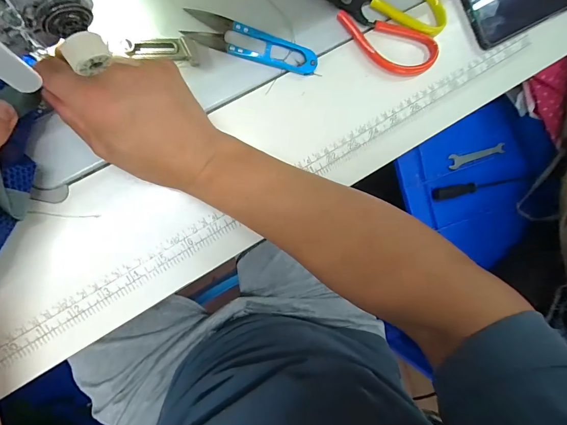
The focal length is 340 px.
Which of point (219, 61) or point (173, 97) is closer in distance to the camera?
point (173, 97)

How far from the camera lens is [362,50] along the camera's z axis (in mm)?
327

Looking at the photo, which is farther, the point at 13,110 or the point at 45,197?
the point at 45,197

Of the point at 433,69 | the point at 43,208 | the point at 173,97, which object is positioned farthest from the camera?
the point at 433,69

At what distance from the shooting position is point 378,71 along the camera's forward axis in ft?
1.092

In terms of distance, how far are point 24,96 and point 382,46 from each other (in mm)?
304

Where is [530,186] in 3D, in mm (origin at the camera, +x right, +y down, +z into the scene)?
(494, -52, 677)

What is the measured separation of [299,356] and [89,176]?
25.8 centimetres

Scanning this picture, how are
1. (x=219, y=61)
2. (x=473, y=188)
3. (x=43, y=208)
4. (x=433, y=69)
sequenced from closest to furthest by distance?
(x=43, y=208) < (x=219, y=61) < (x=433, y=69) < (x=473, y=188)

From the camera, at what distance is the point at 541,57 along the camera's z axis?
14.75 inches

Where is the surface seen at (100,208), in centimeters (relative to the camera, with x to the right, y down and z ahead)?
(-15.2, -0.4, 28.0)

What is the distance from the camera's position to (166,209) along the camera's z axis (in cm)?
29.1

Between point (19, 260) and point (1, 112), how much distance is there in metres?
0.113

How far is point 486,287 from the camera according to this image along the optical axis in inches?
8.89

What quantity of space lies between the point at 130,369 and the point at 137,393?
30mm

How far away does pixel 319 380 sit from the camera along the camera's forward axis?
0.314 m

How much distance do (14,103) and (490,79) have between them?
1.421ft

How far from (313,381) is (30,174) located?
289 mm

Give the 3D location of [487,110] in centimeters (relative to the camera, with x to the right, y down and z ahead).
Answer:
(39.9, -20.0, 66.1)

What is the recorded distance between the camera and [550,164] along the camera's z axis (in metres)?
0.661

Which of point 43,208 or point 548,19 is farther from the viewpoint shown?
point 548,19

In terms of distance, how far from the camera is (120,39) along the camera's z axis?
271 mm

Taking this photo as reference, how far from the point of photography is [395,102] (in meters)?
0.338
